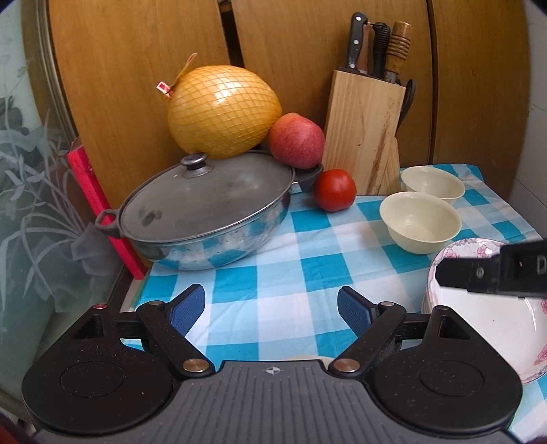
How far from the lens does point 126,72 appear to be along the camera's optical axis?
34.8 centimetres

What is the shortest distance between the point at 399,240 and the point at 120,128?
0.526 m

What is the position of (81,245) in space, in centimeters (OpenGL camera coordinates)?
(-53.7, -3.8, -56.8)

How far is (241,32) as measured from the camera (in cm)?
31.9

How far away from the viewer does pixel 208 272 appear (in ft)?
1.059

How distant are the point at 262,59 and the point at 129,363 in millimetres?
436

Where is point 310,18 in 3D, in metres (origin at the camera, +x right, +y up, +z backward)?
(0.062, 0.348, -0.306)

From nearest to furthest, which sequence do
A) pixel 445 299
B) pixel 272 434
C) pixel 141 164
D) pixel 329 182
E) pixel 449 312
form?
1. pixel 272 434
2. pixel 449 312
3. pixel 445 299
4. pixel 329 182
5. pixel 141 164

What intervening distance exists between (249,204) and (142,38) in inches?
14.86

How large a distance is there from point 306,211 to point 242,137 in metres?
0.156

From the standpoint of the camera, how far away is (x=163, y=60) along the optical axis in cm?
34.7

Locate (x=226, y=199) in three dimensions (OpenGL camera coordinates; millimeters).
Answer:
(-53, 36, -287)

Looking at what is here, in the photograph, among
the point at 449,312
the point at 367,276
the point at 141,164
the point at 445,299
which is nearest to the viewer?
the point at 449,312

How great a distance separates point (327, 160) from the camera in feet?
1.300

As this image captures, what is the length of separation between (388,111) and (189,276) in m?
0.372

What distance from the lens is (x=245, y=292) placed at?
0.949 feet

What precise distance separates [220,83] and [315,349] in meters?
0.319

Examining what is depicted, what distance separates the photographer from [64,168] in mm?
509

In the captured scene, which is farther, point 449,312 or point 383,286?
point 383,286

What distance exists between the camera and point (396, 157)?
0.370 m

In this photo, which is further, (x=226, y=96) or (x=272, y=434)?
(x=226, y=96)

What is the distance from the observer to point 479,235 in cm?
29.4

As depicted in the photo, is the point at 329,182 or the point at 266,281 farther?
the point at 329,182
